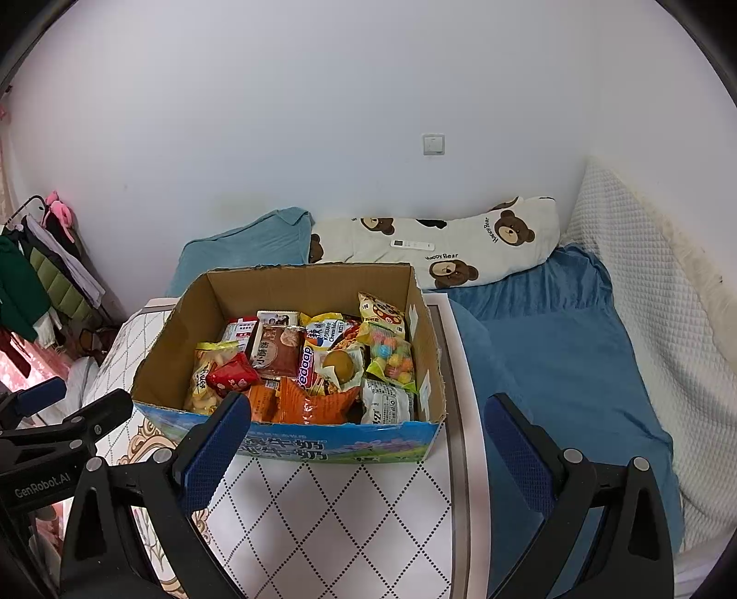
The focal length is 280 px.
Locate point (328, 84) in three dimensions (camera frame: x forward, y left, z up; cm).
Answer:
(76.2, 13.3, 80.3)

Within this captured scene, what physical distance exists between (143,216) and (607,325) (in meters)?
2.098

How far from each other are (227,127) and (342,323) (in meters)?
0.993

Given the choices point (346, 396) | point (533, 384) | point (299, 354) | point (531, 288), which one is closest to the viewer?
point (346, 396)

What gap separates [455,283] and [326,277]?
650 mm

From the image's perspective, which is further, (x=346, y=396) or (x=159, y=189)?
(x=159, y=189)

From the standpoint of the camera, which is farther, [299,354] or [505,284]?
[505,284]

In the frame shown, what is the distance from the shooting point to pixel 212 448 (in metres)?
0.077

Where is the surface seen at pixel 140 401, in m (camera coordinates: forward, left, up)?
(0.238, 0.258, -0.103)

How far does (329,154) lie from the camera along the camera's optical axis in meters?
0.962

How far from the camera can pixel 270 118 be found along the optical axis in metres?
0.843

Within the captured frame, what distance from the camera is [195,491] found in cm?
6.3

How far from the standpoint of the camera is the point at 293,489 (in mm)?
272

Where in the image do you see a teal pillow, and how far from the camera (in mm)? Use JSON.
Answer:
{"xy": [249, 251], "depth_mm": 1098}

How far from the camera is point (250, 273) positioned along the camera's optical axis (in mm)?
404

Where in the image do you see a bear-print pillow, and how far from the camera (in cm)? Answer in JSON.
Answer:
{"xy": [438, 244], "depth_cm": 102.6}

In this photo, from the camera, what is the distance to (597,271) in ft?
2.763

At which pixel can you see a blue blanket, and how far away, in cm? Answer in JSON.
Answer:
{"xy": [553, 350], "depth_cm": 71.8}

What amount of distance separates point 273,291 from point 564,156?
1.249m

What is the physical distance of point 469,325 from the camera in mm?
454
